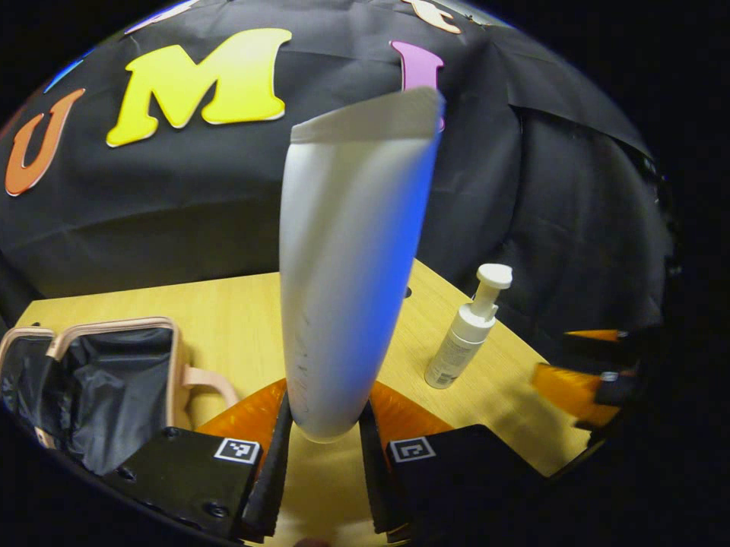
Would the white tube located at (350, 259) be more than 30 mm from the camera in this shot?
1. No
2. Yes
2. Yes
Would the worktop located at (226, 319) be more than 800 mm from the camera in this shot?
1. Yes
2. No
2. No
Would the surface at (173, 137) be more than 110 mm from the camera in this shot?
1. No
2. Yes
2. Yes
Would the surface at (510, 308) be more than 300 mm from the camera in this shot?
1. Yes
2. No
1. Yes
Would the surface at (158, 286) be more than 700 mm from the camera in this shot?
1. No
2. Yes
1. No
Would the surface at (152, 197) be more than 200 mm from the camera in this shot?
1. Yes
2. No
1. Yes
